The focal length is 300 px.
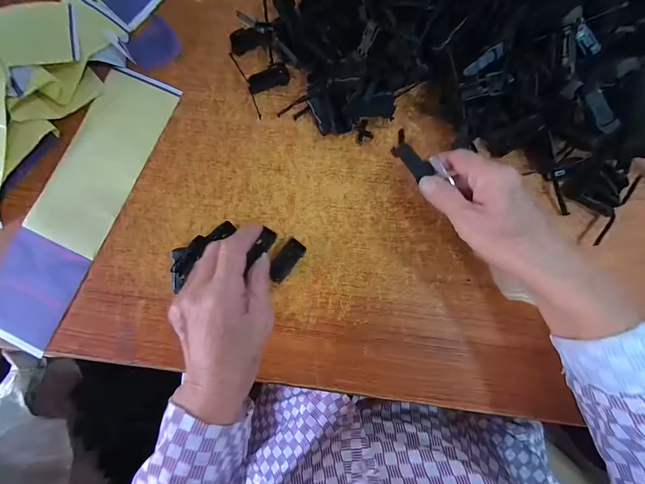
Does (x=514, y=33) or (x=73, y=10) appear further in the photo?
(x=73, y=10)

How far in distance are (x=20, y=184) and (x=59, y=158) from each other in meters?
0.048

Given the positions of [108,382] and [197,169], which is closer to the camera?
[197,169]

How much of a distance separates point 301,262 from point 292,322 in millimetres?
64

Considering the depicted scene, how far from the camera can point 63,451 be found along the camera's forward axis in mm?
439

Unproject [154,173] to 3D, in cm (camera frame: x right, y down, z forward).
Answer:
(-18.9, -7.7, 34.0)

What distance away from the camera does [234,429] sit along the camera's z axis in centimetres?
23.8

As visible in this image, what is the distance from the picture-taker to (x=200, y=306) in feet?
0.727

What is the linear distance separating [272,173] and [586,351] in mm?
316

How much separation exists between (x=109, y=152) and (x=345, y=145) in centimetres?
27.9

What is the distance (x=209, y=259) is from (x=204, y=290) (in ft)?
0.102

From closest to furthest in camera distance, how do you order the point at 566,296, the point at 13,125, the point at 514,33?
the point at 566,296, the point at 514,33, the point at 13,125

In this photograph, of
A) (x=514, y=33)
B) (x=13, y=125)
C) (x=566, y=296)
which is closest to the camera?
(x=566, y=296)

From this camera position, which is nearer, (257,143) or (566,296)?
(566,296)

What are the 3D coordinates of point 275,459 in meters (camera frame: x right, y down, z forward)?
(-0.055, 0.253, 0.352)

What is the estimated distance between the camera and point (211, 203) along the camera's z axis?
336 millimetres

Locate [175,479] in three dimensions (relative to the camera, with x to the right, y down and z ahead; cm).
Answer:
(-10.6, 17.0, 21.7)

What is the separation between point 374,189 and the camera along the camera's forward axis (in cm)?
32.8

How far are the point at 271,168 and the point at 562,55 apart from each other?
29.8 cm

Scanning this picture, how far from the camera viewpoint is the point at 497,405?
0.981 feet

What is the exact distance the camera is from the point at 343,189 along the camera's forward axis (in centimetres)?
33.0

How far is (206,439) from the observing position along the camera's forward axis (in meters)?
0.221

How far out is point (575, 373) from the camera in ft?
0.773
